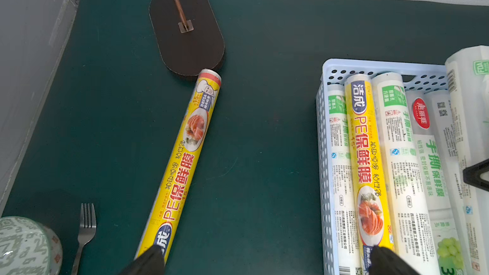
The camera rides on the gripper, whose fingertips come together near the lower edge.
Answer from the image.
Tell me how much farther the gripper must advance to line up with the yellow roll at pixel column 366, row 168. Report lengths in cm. 17.5 cm
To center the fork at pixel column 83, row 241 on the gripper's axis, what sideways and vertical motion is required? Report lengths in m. left 0.271 m, down 0.174 m
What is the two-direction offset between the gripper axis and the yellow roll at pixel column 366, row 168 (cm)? right 12.8 cm, down 7.2 cm
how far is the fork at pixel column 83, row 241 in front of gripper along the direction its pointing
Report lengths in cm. 15.0 cm
